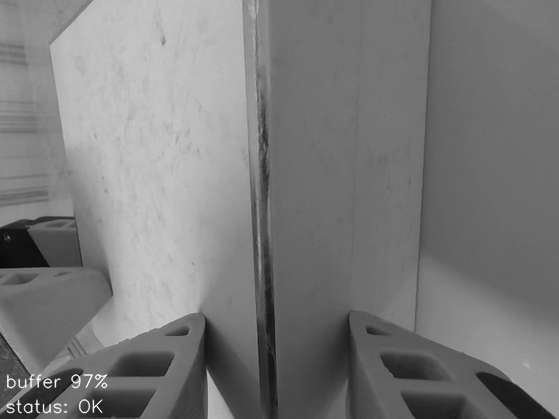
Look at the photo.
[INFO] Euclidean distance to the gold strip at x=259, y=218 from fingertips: 4.3 cm
